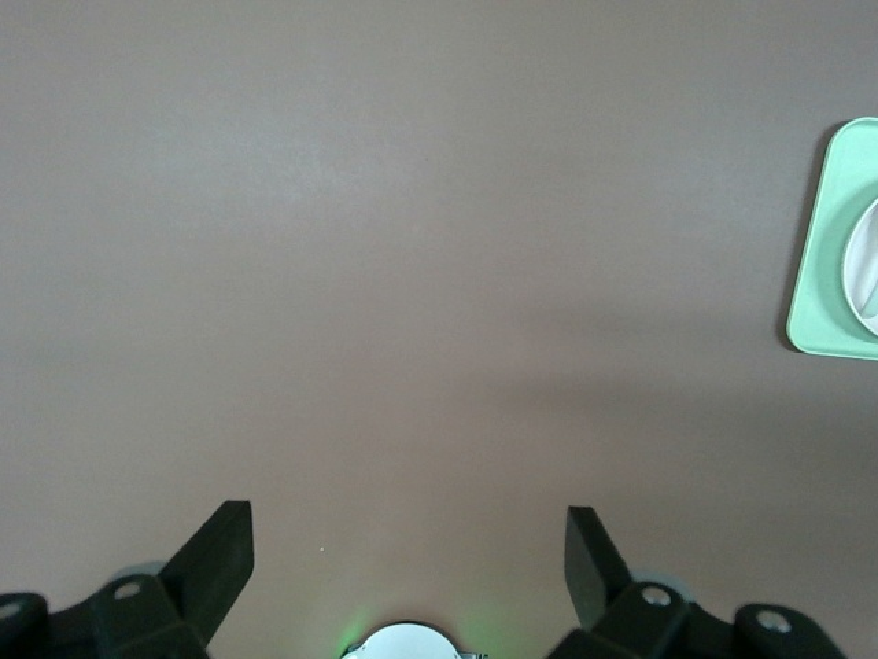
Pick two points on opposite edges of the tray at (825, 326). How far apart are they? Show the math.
Physical span ≈ 24.7 cm
Opposite edges: (832, 139), (832, 354)
Span in the image = 354 - 139 = 215 px
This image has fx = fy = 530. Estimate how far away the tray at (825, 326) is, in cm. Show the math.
Distance = focal length * physical span / span in the image = 530 * 24.7 / 215 = 60.9 cm
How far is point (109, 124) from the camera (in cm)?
60.3
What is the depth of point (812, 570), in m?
0.69
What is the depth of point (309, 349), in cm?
64.9
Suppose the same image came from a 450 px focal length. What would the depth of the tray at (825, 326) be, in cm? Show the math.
Distance = focal length * physical span / span in the image = 450 * 24.7 / 215 = 51.7 cm
